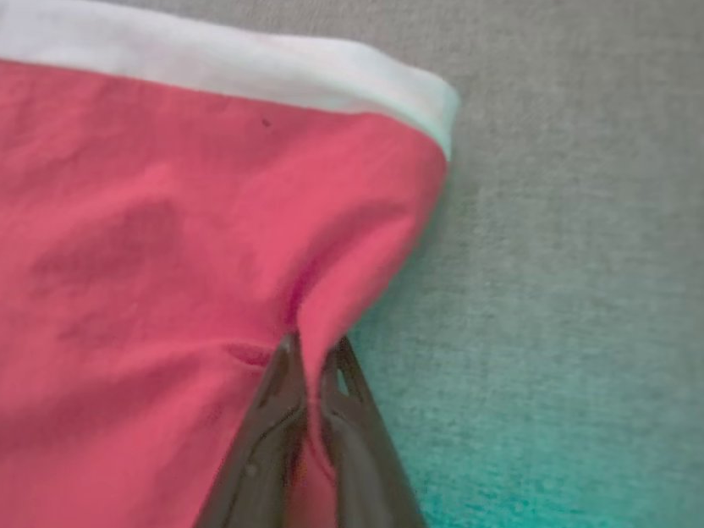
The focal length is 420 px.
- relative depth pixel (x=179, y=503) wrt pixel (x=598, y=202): -1.3 inches
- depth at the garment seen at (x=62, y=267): 3.6 inches
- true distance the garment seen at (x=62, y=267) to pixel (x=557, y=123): 5.2 inches
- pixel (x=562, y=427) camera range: 3.6 inches
